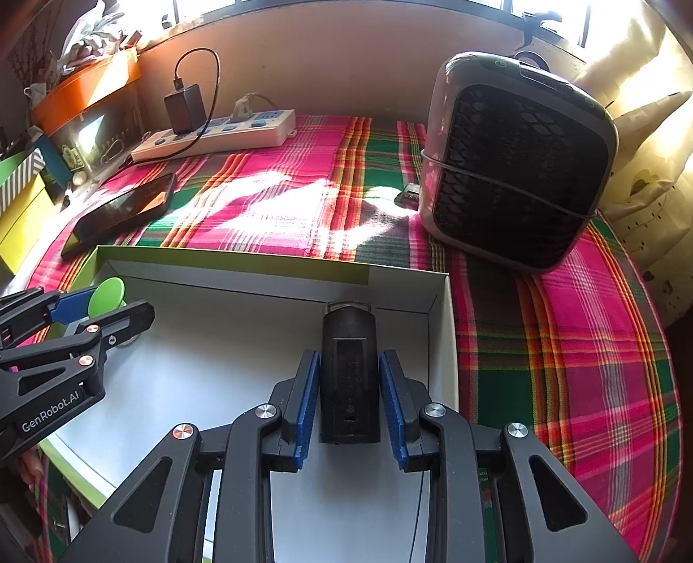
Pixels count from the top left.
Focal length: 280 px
How far off is the spot at pixel (278, 318) from whoever took this picture? Reply in plain English.
Answer: 148 mm or so.
Distance between the spot at pixel (258, 334) and the spot at pixel (400, 146) please
Reply in plain English.
Answer: About 261 mm, straight-line.
what depth is the spot at pixel (385, 342) at
Reply in plain English.
Answer: I'd say 139 mm.
From the camera, how far is the spot at pixel (207, 296)? Reply in plain English.
Answer: That's 156 mm.
